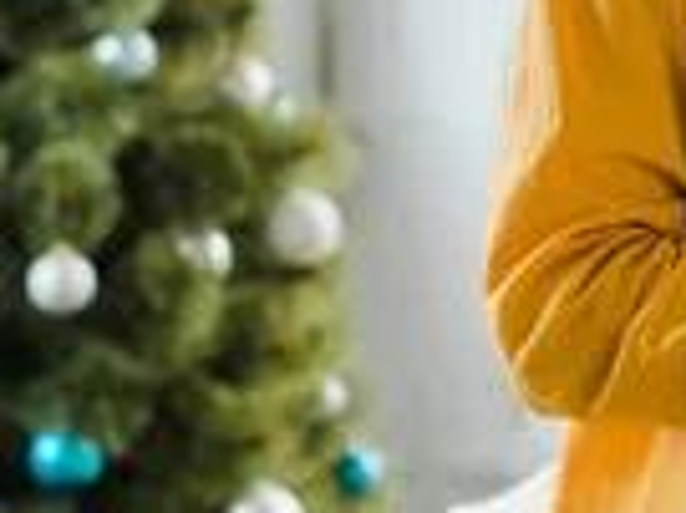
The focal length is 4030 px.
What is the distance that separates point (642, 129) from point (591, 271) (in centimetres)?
5

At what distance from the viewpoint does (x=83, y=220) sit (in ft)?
10.7

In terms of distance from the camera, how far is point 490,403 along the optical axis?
469 centimetres

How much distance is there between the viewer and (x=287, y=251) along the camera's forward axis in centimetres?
353

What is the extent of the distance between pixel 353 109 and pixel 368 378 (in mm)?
316

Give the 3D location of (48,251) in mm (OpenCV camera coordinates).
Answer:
(-238, -4, 3265)

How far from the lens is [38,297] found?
10.7 ft

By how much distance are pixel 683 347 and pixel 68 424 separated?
82.0 inches

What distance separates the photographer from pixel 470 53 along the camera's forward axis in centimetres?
465

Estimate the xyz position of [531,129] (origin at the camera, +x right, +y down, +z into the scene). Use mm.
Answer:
(61, -41, 1309)

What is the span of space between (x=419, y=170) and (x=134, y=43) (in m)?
1.37

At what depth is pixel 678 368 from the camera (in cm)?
127

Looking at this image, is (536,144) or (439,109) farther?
(439,109)

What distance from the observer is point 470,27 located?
4.64 meters

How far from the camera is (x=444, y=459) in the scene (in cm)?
472

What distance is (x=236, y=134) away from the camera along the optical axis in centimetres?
345

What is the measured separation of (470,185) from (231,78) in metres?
1.20

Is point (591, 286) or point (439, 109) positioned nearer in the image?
point (591, 286)

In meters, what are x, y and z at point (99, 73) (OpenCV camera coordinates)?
(-0.20, -0.15, 3.29)

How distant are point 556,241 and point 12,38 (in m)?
2.03
